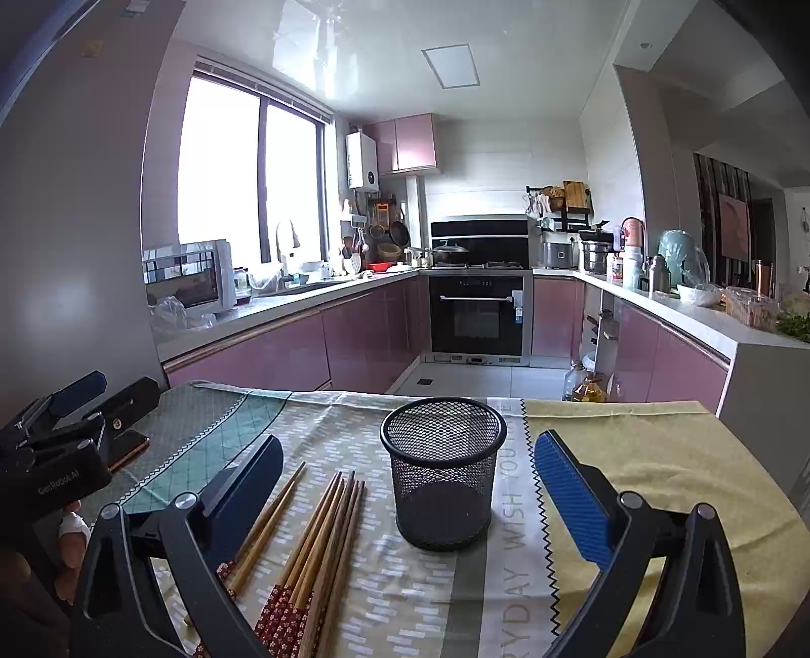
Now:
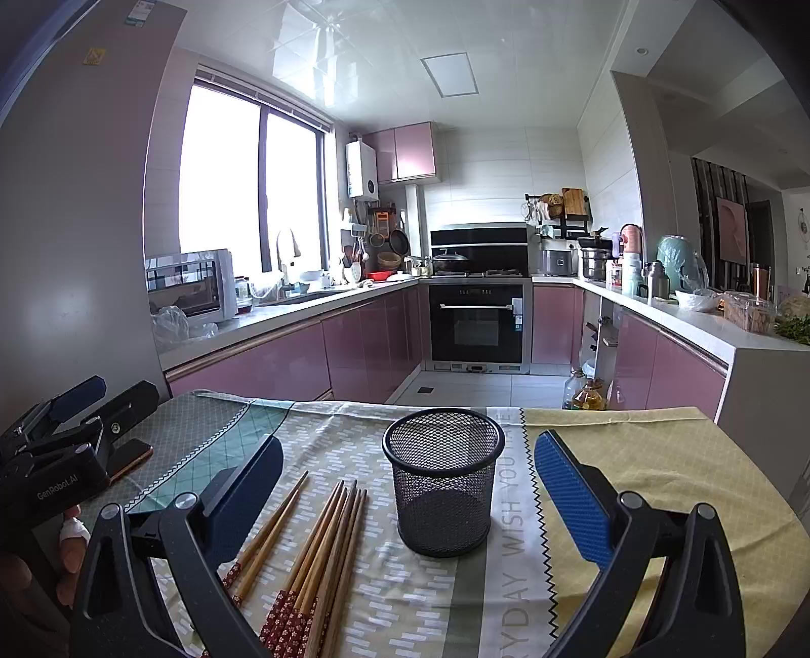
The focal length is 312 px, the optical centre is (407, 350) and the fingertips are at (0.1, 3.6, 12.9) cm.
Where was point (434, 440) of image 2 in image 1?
[434, 430]
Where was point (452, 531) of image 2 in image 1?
[452, 524]
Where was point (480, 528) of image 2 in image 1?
[480, 521]
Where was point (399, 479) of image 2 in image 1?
[398, 470]
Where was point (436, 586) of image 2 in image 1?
[435, 581]
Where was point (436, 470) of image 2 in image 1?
[435, 462]
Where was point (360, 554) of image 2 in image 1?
[357, 547]
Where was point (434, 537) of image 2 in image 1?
[433, 530]
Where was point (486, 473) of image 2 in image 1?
[486, 464]
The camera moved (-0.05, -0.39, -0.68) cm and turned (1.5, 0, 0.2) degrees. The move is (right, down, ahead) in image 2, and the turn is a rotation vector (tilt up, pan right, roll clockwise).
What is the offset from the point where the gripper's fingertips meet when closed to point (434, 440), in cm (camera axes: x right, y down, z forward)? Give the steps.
Match in image 1: (434, 430)
Lens distortion: small
Corrected for the turn = (434, 430) rotated by (-1.5, 0, -0.2) degrees = (434, 439)
Shift in y = 439 - 440 = -1 px, too small to triangulate
Estimated depth ~ 24.8 cm
Right of the camera ~ 2.3 cm
Down from the camera ~ 7.4 cm
From the fingertips = (right, down, depth) - fingertips = (2.3, 7.4, 24.8) - (0.1, 3.6, 12.9) = (2.2, 3.8, 11.9) cm
Between the fingers? no
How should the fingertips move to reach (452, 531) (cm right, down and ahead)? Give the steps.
Match in image 1: (452, 524)
Lens distortion: too large to triangulate
Estimated depth ~ 20.2 cm
Right of the camera ~ 3.4 cm
Down from the camera ~ 13.5 cm
From the fingertips = (right, down, depth) - fingertips = (3.4, 13.5, 20.2) - (0.1, 3.6, 12.9) = (3.3, 9.9, 7.3) cm
Between the fingers? no
